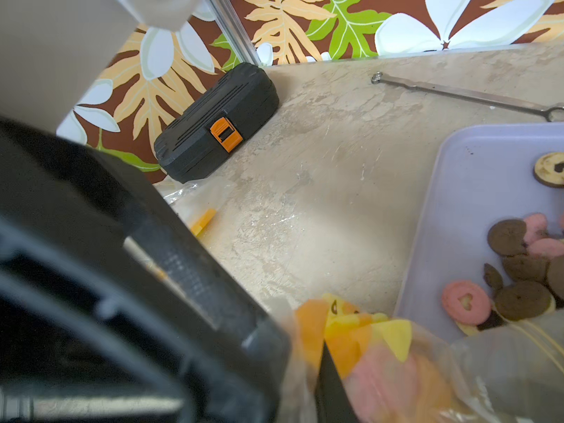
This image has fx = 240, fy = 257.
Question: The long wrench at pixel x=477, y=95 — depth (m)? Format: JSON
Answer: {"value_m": 0.253}

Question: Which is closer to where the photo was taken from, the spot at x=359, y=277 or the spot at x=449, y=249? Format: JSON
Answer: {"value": "spot at x=449, y=249"}

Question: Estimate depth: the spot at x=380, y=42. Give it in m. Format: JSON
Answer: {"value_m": 0.411}

